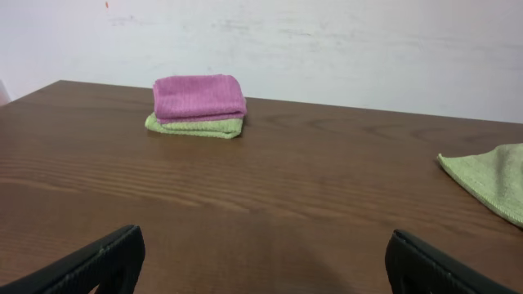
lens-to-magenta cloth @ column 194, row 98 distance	0.467 m.
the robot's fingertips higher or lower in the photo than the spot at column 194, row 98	Lower.
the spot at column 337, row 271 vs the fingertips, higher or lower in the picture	Lower.
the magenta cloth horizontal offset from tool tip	Left 0.120 m.
